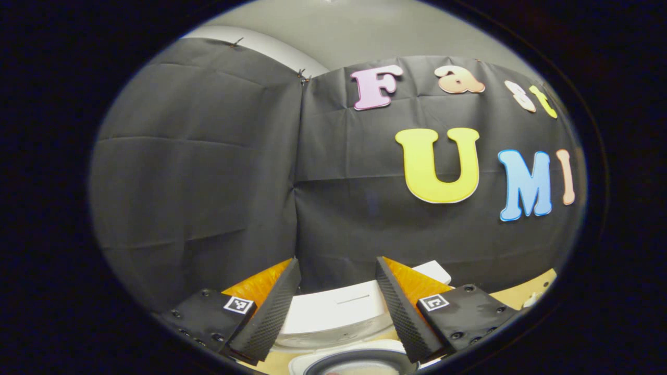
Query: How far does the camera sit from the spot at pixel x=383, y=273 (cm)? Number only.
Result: 11.7
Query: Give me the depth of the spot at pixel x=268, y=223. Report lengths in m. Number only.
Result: 0.756
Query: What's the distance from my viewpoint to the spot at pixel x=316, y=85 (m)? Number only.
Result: 0.976
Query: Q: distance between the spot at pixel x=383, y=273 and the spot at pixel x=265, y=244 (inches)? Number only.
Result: 29.8
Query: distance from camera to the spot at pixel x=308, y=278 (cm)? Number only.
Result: 86.4
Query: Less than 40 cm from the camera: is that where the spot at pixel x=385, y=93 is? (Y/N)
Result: N.
